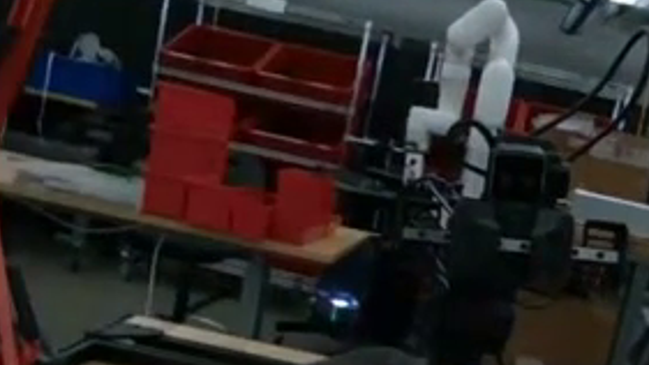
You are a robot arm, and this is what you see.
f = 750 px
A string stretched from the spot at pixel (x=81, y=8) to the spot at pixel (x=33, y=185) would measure 3.16 m.
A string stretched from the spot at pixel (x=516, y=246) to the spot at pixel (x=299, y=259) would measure 1.66 m.
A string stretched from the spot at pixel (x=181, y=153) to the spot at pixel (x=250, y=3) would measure 3.11 m.
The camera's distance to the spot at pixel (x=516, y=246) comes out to 0.53 m.
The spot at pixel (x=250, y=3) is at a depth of 5.17 m.
